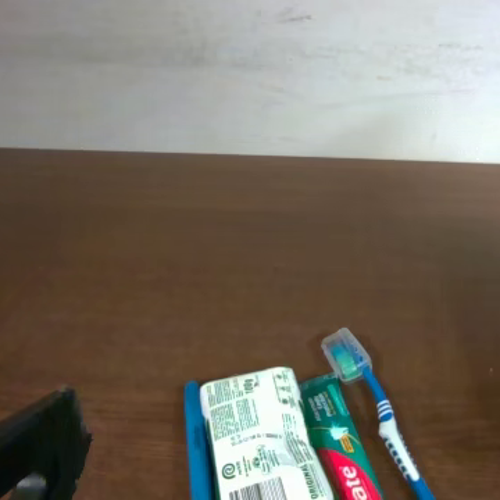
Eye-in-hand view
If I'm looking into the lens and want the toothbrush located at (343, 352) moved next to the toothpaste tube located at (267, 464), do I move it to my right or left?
Right
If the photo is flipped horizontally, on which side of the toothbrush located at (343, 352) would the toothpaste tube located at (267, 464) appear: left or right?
Right
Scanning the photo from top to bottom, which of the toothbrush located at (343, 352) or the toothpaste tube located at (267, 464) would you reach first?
The toothbrush
